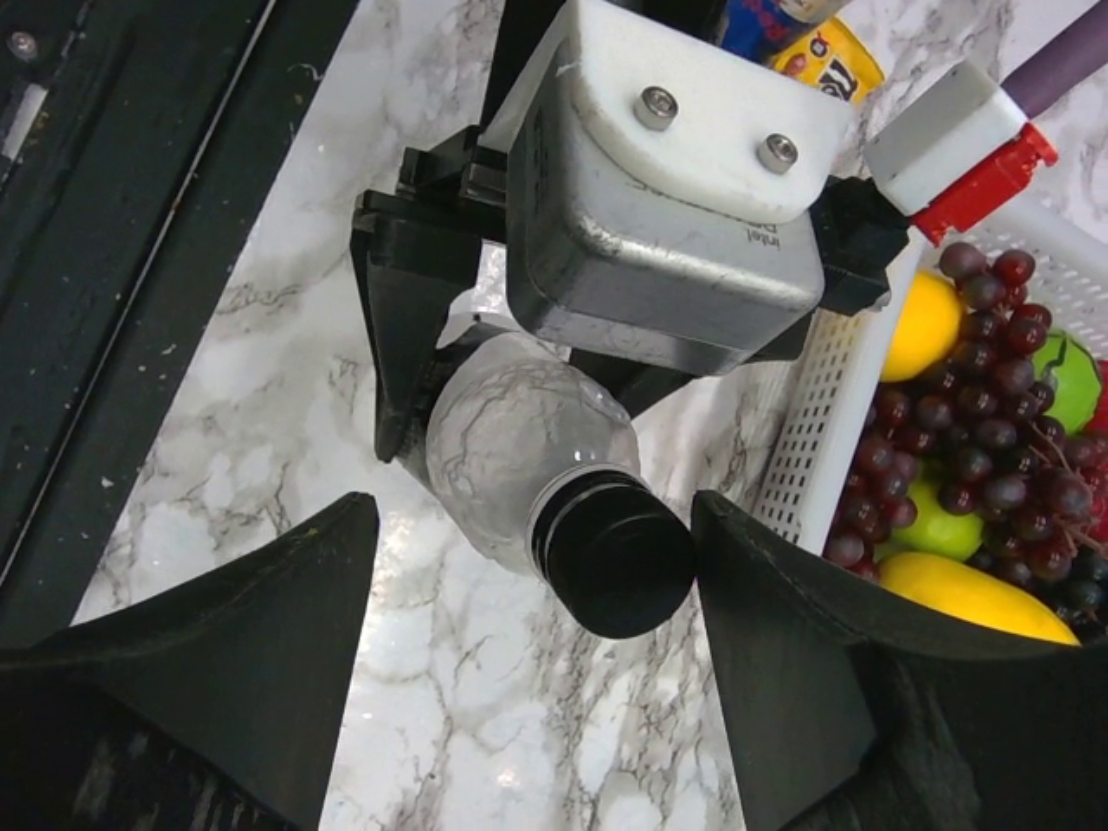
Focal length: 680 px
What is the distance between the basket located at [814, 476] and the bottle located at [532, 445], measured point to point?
205 mm

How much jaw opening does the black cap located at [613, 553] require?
35 mm

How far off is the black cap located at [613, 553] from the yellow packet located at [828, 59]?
405 mm

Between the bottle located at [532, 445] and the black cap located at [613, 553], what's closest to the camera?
the black cap

